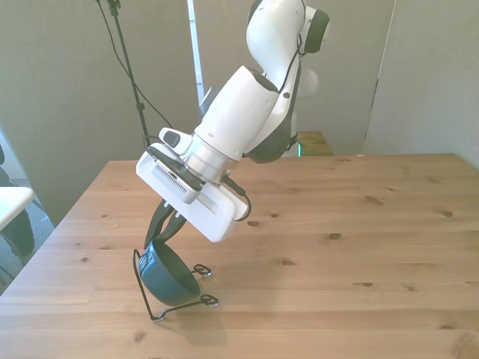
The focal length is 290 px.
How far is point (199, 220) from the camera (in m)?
0.46
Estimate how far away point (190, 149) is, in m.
0.44
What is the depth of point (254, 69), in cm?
42.0
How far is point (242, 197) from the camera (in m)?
0.45
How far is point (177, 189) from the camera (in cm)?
47.4
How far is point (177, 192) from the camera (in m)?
0.47
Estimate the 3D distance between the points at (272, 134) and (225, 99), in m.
0.13
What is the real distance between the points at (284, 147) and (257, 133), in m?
0.11
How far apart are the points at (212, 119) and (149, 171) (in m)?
0.15
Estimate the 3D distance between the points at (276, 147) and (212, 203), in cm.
16.0
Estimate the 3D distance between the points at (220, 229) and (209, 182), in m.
0.07
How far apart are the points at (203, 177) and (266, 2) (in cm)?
39.6
